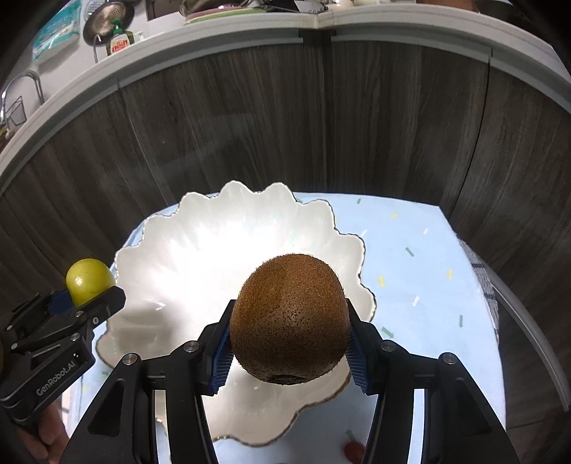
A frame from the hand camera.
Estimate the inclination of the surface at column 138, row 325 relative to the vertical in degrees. 40 degrees
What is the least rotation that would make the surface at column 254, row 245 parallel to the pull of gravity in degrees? 58 degrees
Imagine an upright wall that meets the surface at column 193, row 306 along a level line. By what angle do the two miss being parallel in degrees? 87 degrees
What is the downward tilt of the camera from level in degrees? 45 degrees
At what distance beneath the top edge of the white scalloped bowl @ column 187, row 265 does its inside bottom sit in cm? 6.2 centimeters
